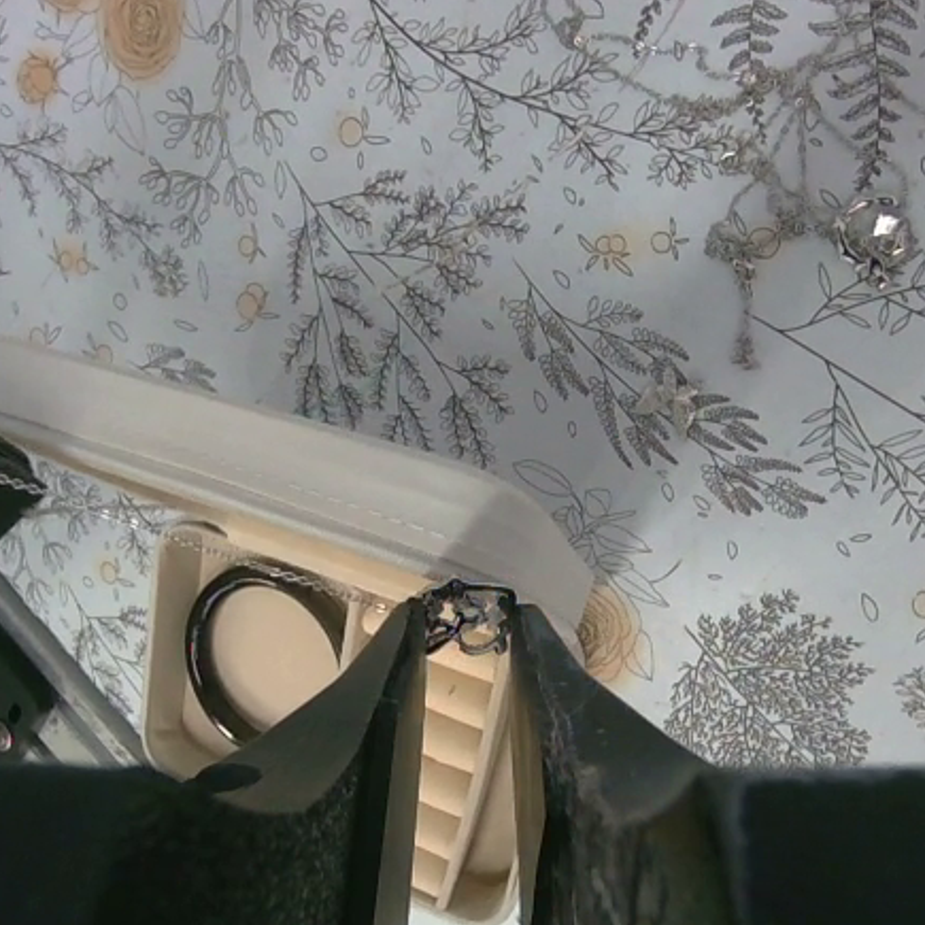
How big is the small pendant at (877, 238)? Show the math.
Physical span ~ 2.0 cm
Endpoints: (850, 205), (900, 266)
Span in the image = sqrt((900 - 850)**2 + (266 - 205)**2) = 79 px
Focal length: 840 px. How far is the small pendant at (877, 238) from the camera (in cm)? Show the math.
Distance from the camera = focal length * physical span / span in the image = 840 * 2.0 / 79 = 21.3 cm
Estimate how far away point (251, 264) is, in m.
0.290
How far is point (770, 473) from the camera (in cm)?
23.4
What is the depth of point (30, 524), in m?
0.360
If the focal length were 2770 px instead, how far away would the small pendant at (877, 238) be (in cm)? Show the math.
Distance from the camera = focal length * physical span / span in the image = 2770 * 2.0 / 79 = 70.1 cm
